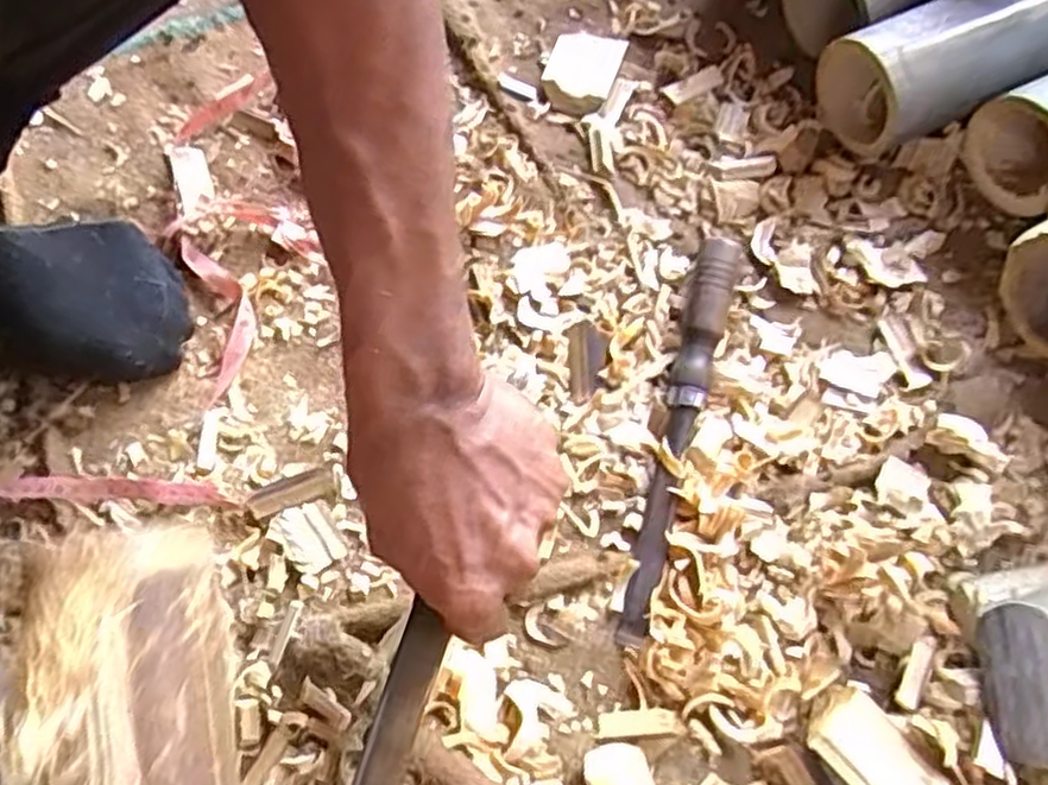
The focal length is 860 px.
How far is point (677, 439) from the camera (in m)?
0.484
